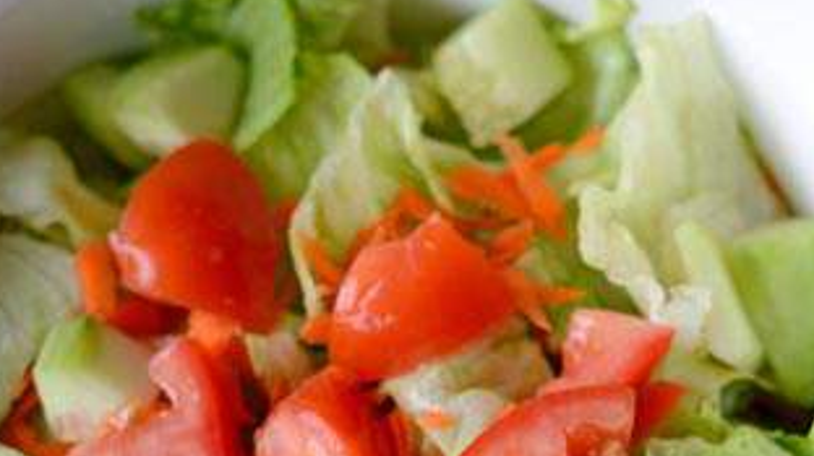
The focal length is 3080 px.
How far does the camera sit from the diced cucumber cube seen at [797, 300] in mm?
It's roughly 421 mm from the lens.
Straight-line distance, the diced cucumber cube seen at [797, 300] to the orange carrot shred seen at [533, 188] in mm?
roughly 41 mm
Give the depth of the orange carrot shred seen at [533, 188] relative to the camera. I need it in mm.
It's about 433 mm away.
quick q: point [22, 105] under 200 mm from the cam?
no
